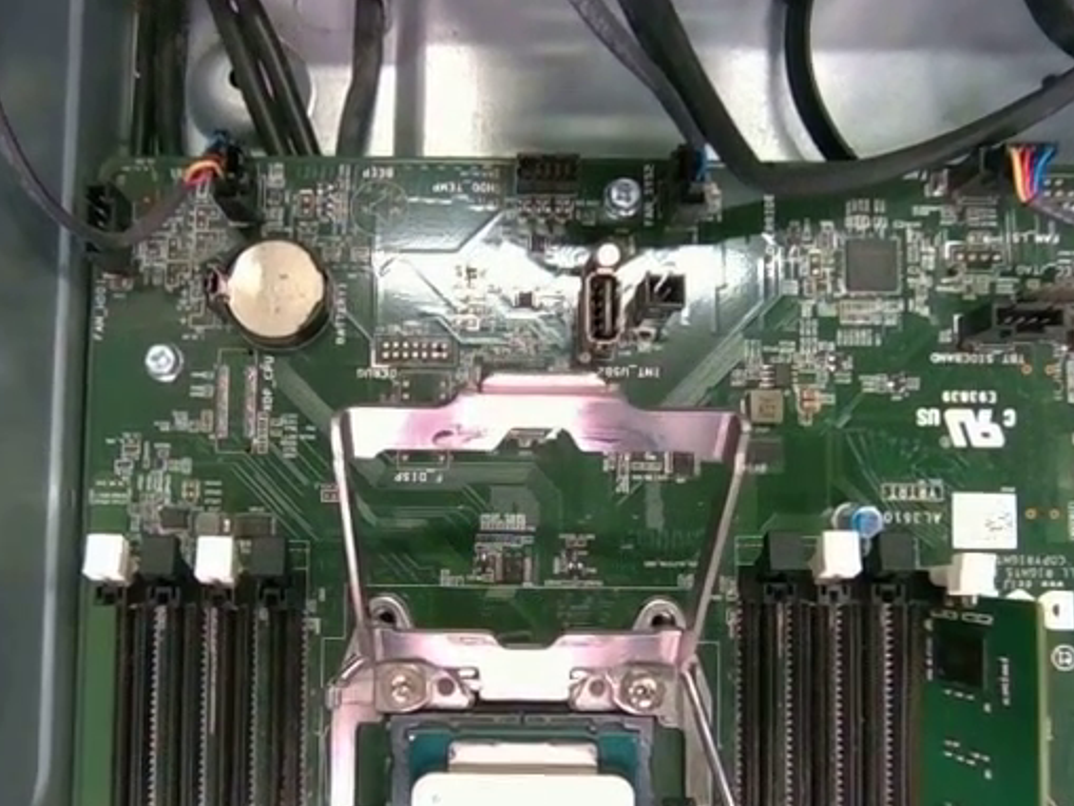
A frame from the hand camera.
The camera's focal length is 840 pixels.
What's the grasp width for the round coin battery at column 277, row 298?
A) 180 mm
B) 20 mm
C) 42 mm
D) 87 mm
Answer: B)
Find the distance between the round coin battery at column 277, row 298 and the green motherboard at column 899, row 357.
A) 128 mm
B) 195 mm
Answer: A)
